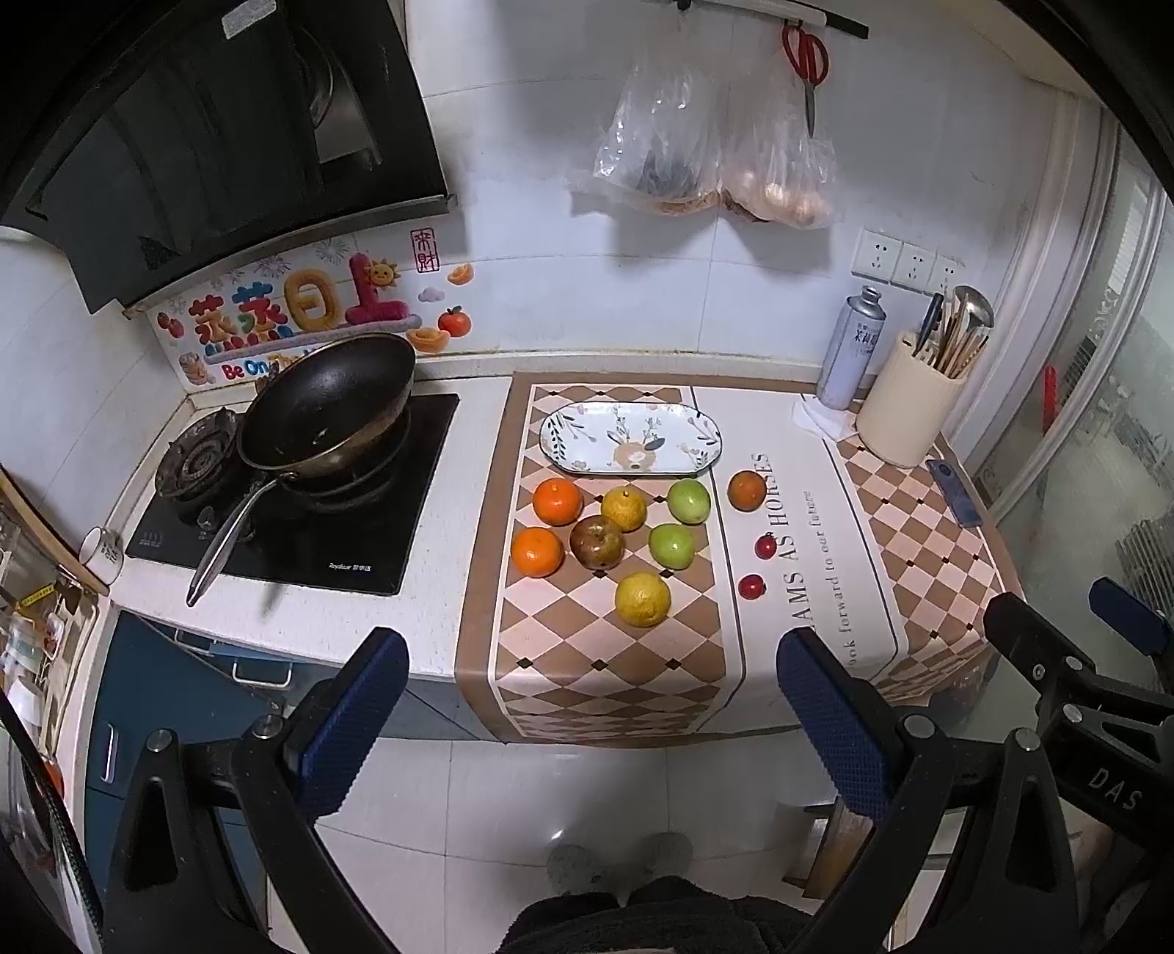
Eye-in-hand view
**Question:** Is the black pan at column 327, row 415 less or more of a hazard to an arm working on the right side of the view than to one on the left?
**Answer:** less

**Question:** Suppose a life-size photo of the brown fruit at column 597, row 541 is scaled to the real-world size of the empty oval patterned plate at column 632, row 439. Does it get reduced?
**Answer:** no

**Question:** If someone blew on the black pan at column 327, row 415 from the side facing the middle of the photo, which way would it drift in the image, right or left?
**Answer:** left

